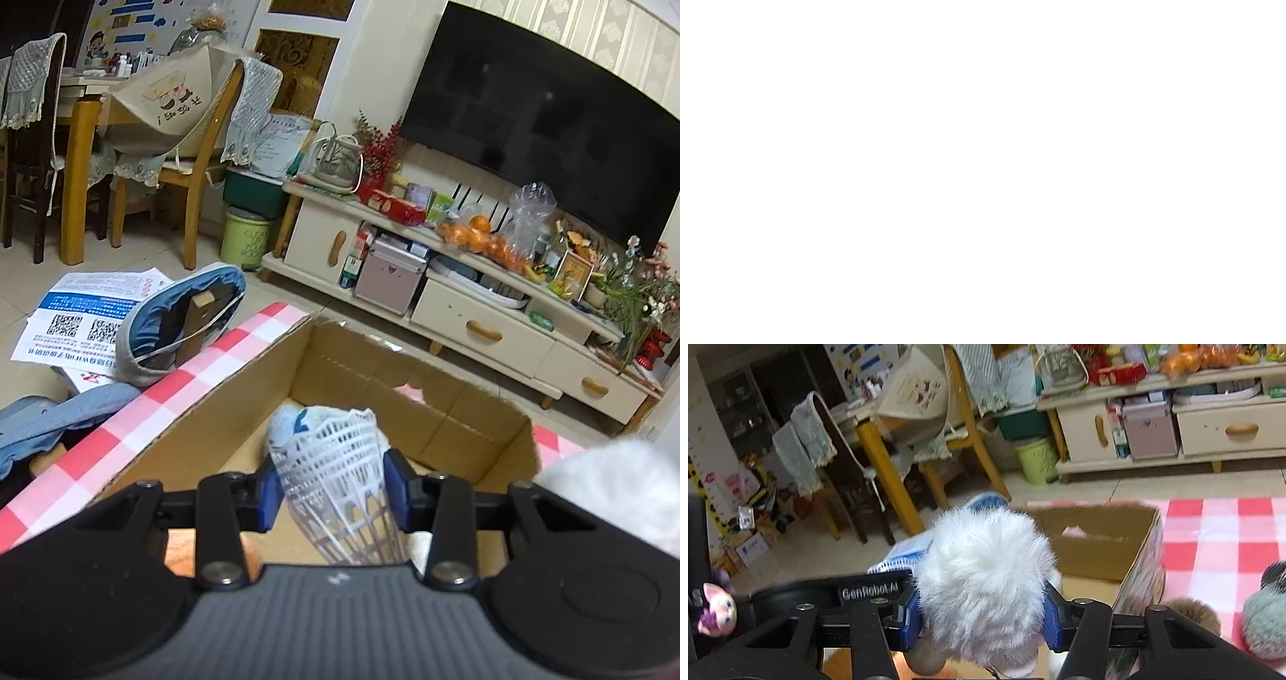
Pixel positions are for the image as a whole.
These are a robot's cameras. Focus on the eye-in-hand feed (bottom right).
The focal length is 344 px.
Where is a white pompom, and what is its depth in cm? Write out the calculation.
Pixel: (983, 579)
Edges: (917, 563), (1043, 602)
Size in pixels = √((1043 - 917)² + (602 - 563)²) = 132 px
Real size ≈ 4.7 cm
Depth = focal length × real size / size in pixels = 344 × 4.7 / 132 = 12.2 cm
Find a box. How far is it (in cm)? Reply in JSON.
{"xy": [1105, 543], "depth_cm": 32.7}
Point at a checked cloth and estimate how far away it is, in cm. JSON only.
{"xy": [1230, 533], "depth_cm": 32.3}
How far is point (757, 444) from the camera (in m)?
3.31
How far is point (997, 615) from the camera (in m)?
0.11
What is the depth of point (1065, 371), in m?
1.43
